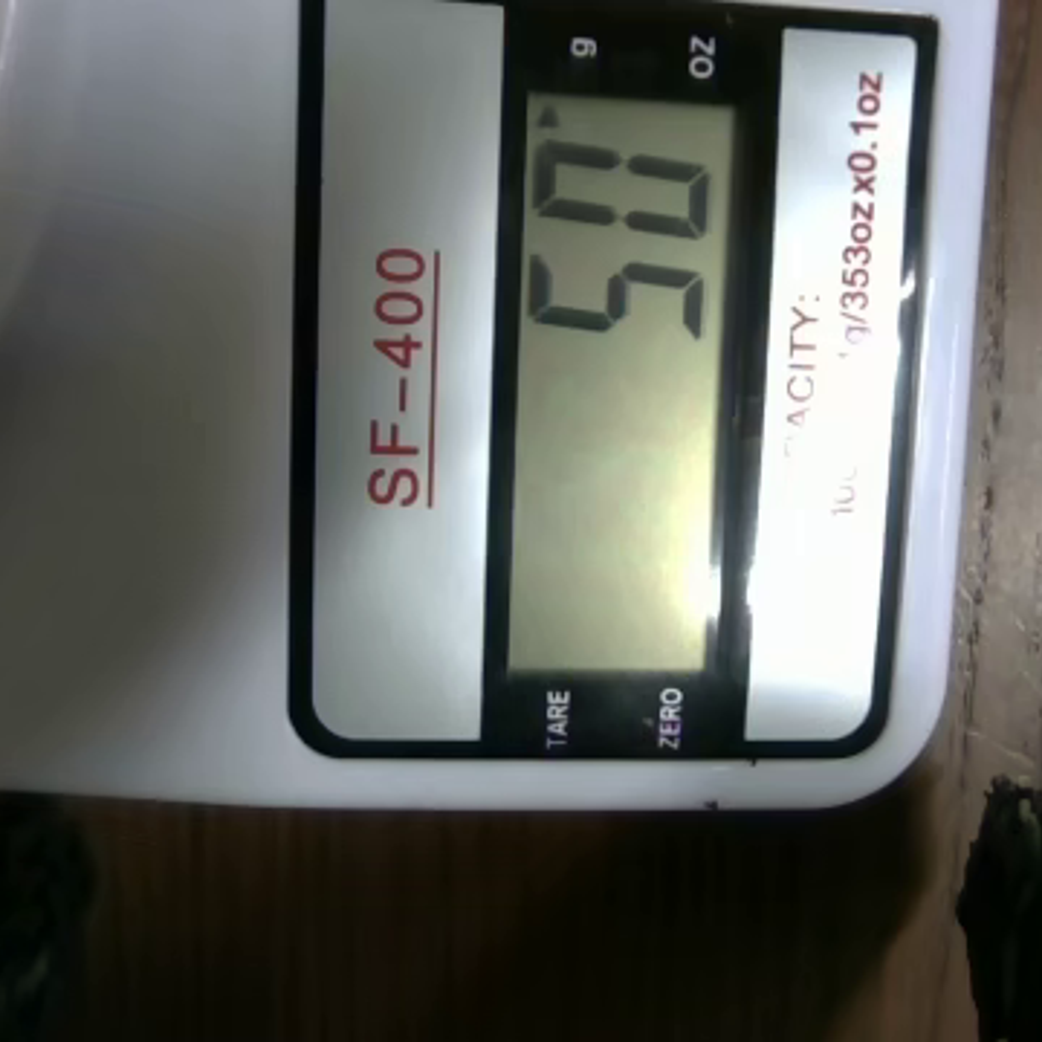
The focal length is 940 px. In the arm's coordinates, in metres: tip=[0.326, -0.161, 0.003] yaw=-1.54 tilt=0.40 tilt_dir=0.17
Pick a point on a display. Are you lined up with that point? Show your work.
Display: pixel (615, 380)
Where the gripper would land: (527, 822)
Offset right in the image ~ 0.008 m
Offset up in the image ~ 0.047 m
Image right, in the arm's axes = (cos(yaw), sin(yaw)) = (cos(-1.54), sin(-1.54)) = (0.031, -1.000)
Image up, in the arm's axes = (-sin(yaw), cos(yaw)) = (1.000, 0.031)
Move = offset right * image right + offset up * image up = 0.008 * (0.031, -1.000) + 0.047 * (1.000, 0.031) = (0.047, -0.007) m
Goal = tip + move = (0.326, -0.161) + (0.047, -0.007) = (0.373, -0.168) m
Length of the move = sqrt(0.047**2 + (-0.007)**2) = 0.048 m
Lined up (within 0.02 m)? 0.048 >= 0.02, so no
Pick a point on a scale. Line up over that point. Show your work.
Scale: pixel (183, 380)
Where the gripper would land: (527, 822)
Offset right in the image ~ -0.031 m
Offset up in the image ~ 0.047 m
Image right, in the arm's axes = (cos(yaw), sin(yaw)) = (cos(-1.54), sin(-1.54)) = (0.031, -1.000)
Image up, in the arm's axes = (-sin(yaw), cos(yaw)) = (1.000, 0.031)
Move = offset right * image right + offset up * image up = -0.031 * (0.031, -1.000) + 0.047 * (1.000, 0.031) = (0.046, 0.032) m
Goal = tip + move = (0.326, -0.161) + (0.046, 0.032) = (0.372, -0.129) m
Length of the move = sqrt(0.046**2 + 0.032**2) = 0.056 m
Lined up before moving (within 0.02 m)? 0.056 >= 0.02, so no
